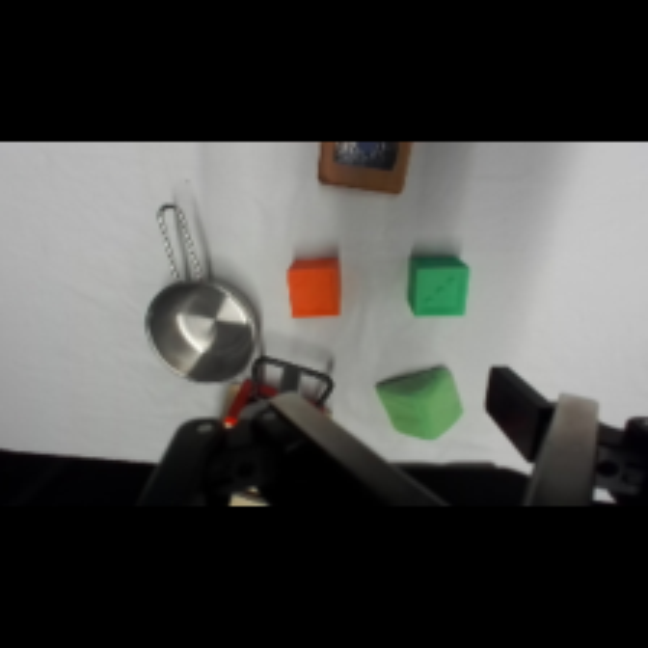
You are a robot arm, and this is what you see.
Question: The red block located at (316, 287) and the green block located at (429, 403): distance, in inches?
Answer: About 8.2 inches.

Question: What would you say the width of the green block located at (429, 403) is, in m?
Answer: About 0.096 metres.

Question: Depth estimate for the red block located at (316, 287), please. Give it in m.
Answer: About 0.391 metres.

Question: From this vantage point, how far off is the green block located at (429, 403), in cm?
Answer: About 44.5 centimetres.

